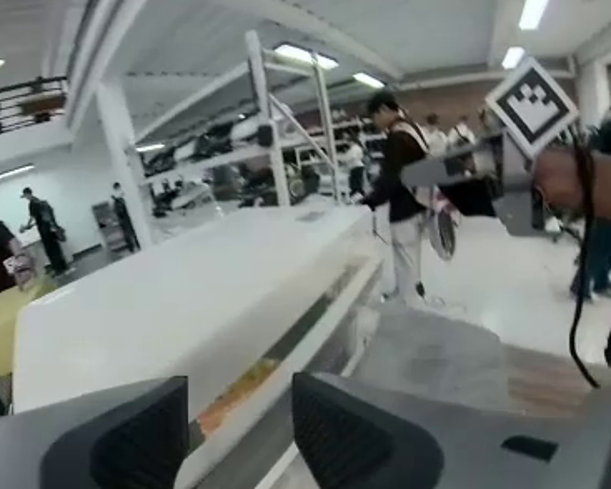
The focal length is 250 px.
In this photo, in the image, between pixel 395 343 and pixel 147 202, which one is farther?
pixel 147 202

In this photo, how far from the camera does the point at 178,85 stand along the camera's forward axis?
315.2 centimetres

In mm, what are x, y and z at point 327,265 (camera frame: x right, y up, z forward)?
(22, -21, 254)

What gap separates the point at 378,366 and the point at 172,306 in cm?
38.7

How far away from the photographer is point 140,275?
0.233 metres

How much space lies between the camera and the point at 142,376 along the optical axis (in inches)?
4.14

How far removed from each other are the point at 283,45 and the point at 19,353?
312.4cm

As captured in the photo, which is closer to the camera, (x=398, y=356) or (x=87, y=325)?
(x=87, y=325)

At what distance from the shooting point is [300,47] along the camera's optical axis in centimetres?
244.9

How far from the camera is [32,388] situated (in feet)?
0.270

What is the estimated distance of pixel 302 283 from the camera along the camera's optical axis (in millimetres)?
215

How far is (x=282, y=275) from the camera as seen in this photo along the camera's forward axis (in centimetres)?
20.2

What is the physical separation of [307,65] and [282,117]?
1.581 ft

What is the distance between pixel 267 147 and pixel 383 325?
38.06 inches

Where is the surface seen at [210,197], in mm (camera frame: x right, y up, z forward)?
(-936, 490, 2383)

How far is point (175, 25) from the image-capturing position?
1.796 m

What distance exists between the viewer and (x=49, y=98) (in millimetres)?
2645

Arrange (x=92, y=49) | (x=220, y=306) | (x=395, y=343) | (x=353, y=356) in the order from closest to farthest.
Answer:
(x=220, y=306)
(x=353, y=356)
(x=395, y=343)
(x=92, y=49)

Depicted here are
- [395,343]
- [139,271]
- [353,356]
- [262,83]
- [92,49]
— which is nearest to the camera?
[139,271]

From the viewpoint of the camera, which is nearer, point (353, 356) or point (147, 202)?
point (353, 356)

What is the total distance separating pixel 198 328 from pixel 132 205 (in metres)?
2.922

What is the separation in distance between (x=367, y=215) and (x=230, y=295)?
0.776 feet

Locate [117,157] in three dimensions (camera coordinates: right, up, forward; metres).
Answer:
(-1.956, 0.987, 2.138)
